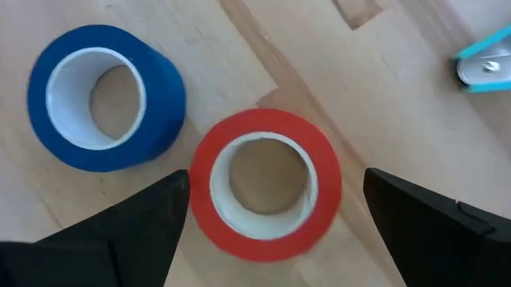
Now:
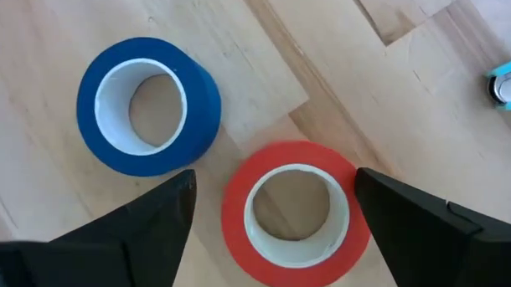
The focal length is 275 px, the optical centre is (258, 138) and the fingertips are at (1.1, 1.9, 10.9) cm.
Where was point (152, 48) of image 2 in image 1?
[105, 36]
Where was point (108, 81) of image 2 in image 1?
[60, 72]
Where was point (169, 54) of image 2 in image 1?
[124, 42]
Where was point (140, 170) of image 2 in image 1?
[99, 165]
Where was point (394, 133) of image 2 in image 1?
[365, 120]
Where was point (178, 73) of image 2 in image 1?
[134, 62]
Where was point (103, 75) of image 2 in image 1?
[54, 66]
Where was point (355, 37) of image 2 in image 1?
[322, 21]
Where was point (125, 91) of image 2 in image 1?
[82, 83]
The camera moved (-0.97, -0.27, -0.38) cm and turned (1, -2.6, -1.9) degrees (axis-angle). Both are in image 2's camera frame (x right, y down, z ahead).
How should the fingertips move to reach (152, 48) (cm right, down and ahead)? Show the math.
In image 1: (105, 36)
Lens distortion: small
With the camera's turn undone = (105, 36) rotated by (-1, 2.6, 1.9) degrees = (125, 39)
Parallax in x = 125 - 152 = -27 px
Pixels from centre = 125 - 258 = -133 px
Depth = (focal length · move right - pixels from centre · move ahead) / parallax = (275 · (-0.97) - (-133) · (-0.38)) / (-27) = (-266.75 - 50.54) / (-27) = -317.29 / (-27) = 11.8 cm
Right of the camera = (x - centre x) · depth / focal length = (152 - 258) · 11.8 / 275 = -4.5 cm
Down from the camera = (y - centre y) · depth / focal length = (48 - 138) · 11.8 / 275 = -3.9 cm
From the fingertips = (right, down, depth) - fingertips = (-4.5, -3.9, 11.8) - (1.1, 1.9, 10.9) = (-5.6, -5.8, 0.9) cm
If I closed now, would that point be between the fingertips? no
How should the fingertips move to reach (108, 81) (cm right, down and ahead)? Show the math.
In image 1: (60, 72)
Lens distortion: small
With the camera's turn undone = (60, 72) rotated by (-1, 2.6, 1.9) degrees = (81, 73)
Parallax in x = 81 - 108 = -27 px
Pixels from centre = 81 - 258 = -177 px
Depth = (focal length · move right - pixels from centre · move ahead) / parallax = (275 · (-0.97) - (-177) · (-0.38)) / (-27) = (-266.75 - 67.26) / (-27) = -334.01 / (-27) = 12.4 cm
Right of the camera = (x - centre x) · depth / focal length = (108 - 258) · 12.4 / 275 = -6.8 cm
Down from the camera = (y - centre y) · depth / focal length = (81 - 138) · 12.4 / 275 = -2.6 cm
From the fingertips = (right, down, depth) - fingertips = (-6.8, -2.6, 12.4) - (1.1, 1.9, 10.9) = (-7.9, -4.5, 1.5) cm
If I closed now, would that point be between the fingertips? no
